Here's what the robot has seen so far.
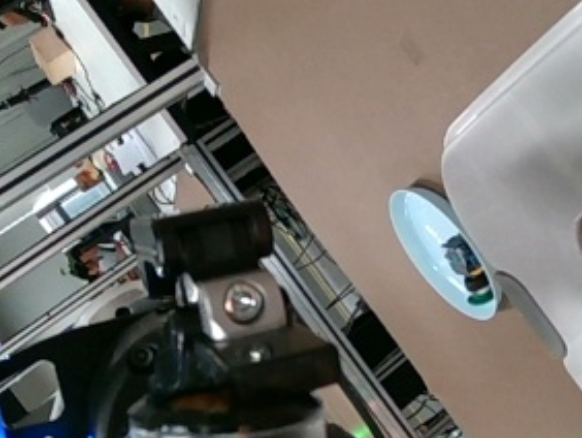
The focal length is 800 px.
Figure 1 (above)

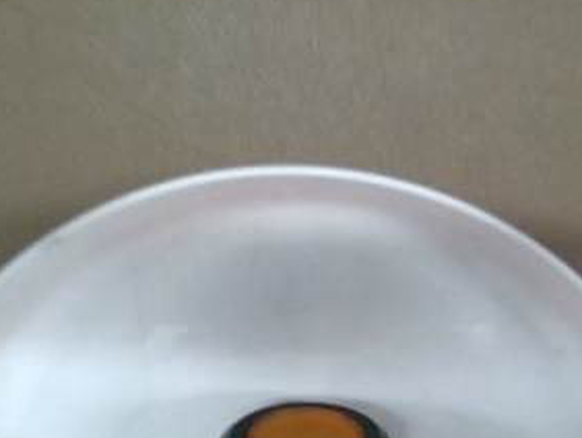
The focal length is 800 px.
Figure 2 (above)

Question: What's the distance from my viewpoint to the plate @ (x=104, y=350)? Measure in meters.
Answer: 0.184 m

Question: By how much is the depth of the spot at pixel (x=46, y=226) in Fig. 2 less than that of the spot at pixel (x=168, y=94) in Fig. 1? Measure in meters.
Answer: 1.176 m

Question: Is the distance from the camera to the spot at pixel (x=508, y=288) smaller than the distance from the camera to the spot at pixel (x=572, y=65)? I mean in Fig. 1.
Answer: no

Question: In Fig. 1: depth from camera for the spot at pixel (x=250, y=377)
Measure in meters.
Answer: 0.166 m

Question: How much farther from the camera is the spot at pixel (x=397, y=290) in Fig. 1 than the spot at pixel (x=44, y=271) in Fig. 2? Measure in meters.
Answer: 1.012 m

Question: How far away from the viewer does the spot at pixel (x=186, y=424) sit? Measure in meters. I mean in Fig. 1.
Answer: 0.160 m

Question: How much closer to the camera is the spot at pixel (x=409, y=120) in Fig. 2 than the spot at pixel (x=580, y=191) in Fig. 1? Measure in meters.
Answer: 0.165 m

